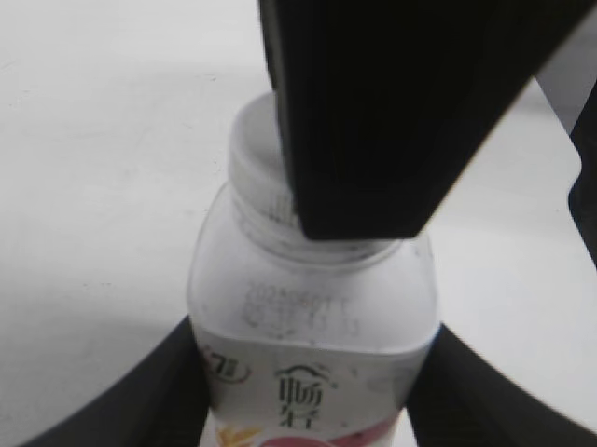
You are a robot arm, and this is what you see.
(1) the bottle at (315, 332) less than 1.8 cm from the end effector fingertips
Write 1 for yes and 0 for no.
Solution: 0
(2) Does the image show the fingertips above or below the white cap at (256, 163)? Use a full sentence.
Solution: The fingertips appear below the white cap at (256, 163) in the image.
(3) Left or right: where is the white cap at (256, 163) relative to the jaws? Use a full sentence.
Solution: To line up with the white cap at (256, 163), the gripper must shift left.
